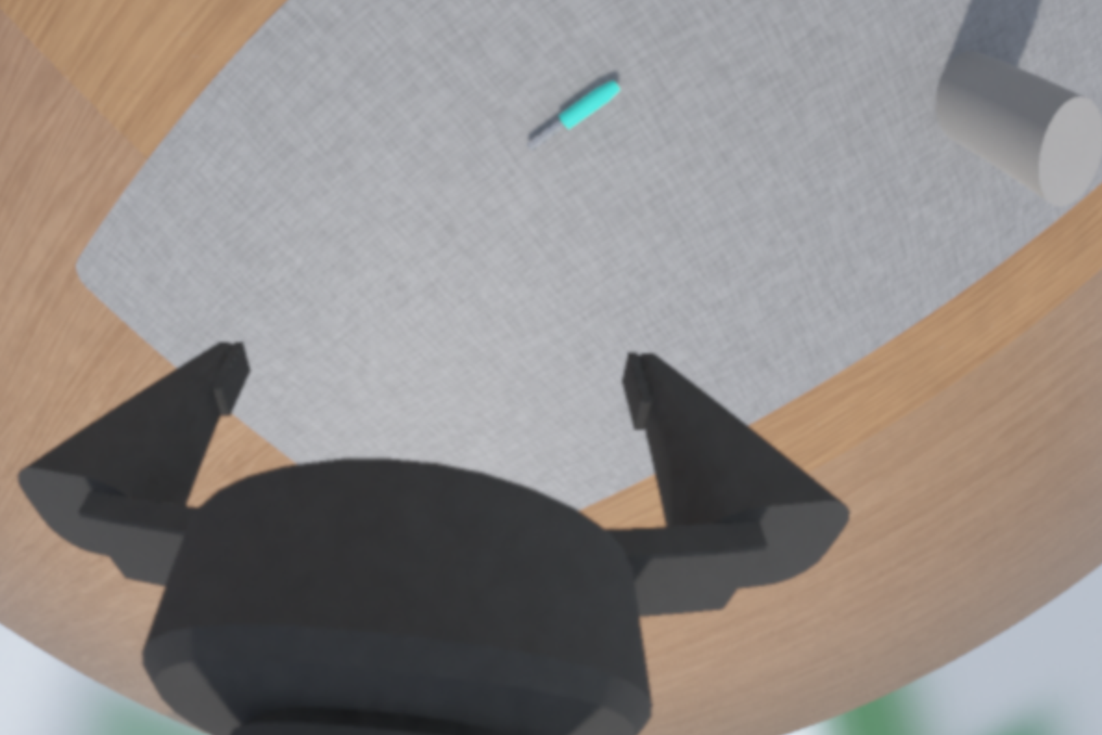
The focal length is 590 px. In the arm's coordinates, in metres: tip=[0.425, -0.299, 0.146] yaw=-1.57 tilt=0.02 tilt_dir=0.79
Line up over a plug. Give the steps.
Plug: pixel (577, 112)
Going straight down, the gripper lands at: (459, 163)
Gap right in the image ≈ 0.047 m
Gap up in the image ≈ 0.027 m
Image right, in the arm's axes = (cos(yaw), sin(yaw)) = (cos(-1.57), sin(-1.57)) = (0.001, -1.000)
Image up, in the arm's axes = (-sin(yaw), cos(yaw)) = (1.000, 0.001)
Move = gap right · image right + gap up · image up = 0.047 · (0.001, -1.000) + 0.027 · (1.000, 0.001) = (0.027, -0.047) m
New position = tip + move = (0.425, -0.299) + (0.027, -0.047) = (0.452, -0.346) m
Distance to move = √(0.027² + (-0.047)²) = 0.054 m
Already lined up (within 0.02 m)? 0.054 ≥ 0.02, so no
